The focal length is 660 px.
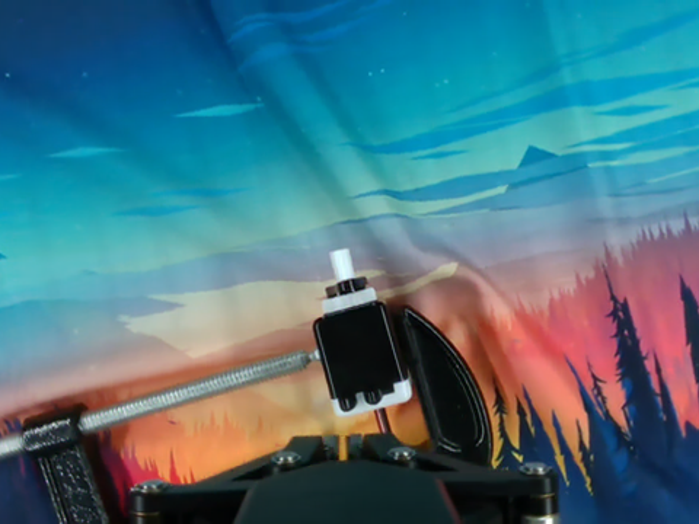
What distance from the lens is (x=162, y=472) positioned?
455 millimetres

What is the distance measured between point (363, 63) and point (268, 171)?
0.316 ft

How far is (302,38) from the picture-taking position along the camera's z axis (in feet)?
1.461

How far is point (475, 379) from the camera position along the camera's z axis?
17.04 inches

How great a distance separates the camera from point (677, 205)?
43.6 cm

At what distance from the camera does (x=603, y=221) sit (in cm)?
43.7

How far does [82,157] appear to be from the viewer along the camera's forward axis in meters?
0.456

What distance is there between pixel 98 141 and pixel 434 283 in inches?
9.83

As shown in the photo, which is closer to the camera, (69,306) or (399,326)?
(399,326)

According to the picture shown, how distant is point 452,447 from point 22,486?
0.990 feet

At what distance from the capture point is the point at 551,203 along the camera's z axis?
17.29 inches

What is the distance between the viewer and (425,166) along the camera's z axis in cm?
44.4

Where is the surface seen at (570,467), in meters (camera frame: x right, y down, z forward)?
(0.148, 0.138, 0.439)

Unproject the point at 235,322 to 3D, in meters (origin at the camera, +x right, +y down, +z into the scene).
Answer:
(-0.079, 0.042, 0.451)

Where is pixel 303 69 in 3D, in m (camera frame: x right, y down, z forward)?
(-0.031, -0.130, 0.445)

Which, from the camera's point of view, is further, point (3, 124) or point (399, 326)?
point (3, 124)

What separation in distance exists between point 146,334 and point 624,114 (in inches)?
13.94

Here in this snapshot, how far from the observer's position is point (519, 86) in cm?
43.9

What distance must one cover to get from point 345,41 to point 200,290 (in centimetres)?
19.5

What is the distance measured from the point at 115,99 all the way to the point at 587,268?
0.339 meters
